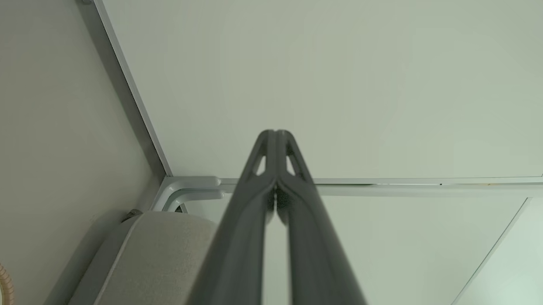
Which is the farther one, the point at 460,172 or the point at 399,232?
the point at 399,232

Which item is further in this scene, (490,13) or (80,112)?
(80,112)

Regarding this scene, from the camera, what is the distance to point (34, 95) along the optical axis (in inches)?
20.63

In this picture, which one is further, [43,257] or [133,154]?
[133,154]

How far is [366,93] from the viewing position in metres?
0.684

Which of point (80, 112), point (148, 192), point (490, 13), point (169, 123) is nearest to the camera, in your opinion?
point (490, 13)

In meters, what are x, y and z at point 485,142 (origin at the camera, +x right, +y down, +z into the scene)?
(0.568, -0.028, 0.753)

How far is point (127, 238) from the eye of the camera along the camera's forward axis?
65.7 cm

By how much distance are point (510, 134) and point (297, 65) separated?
585 mm

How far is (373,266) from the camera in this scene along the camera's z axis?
1.233m

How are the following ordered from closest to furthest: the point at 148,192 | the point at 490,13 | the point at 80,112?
the point at 490,13, the point at 80,112, the point at 148,192

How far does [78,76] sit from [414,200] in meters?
1.003

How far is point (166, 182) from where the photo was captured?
94.5 cm

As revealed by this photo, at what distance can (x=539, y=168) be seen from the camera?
2.639ft

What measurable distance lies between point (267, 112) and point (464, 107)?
48.3 cm

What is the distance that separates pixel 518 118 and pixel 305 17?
0.591 m

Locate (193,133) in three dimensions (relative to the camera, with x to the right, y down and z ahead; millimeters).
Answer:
(-224, -55, 819)

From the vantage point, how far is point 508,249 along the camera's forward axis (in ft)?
3.594

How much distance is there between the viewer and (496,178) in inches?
33.26

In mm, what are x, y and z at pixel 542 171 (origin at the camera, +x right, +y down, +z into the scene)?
(779, 57, 812)

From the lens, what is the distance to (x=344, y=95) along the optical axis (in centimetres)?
69.4

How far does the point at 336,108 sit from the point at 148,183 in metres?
0.645

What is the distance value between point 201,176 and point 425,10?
76.2 centimetres
